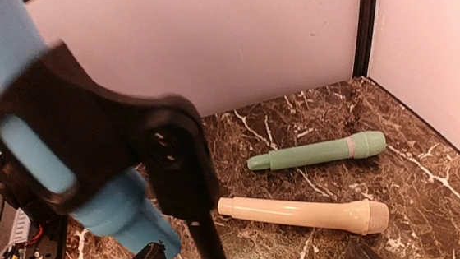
Q1. the green microphone at pixel (x=364, y=144) how wide
1. 7 mm 2. 3 mm 3. 15 mm 4. 34 mm
A1. 4.

Q2. distance from camera to the beige microphone at pixel (x=364, y=217)?
1. 226 mm 2. 662 mm 3. 324 mm 4. 463 mm
A2. 3.

Q3. How far is the green microphone at pixel (x=364, y=144) from where the picture was taken?
1. 680 mm 2. 437 mm
A3. 2.

